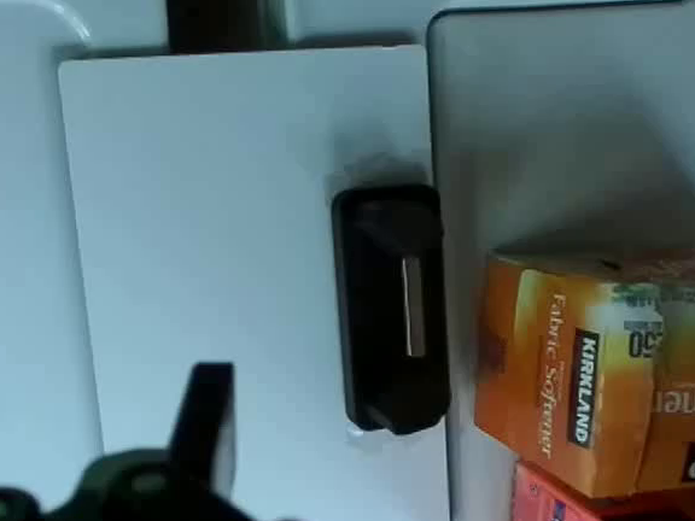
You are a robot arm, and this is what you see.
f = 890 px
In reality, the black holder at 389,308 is 6.0 cm wide.
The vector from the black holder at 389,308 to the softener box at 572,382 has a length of 10.8 cm.
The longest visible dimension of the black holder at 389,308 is 13.6 cm.
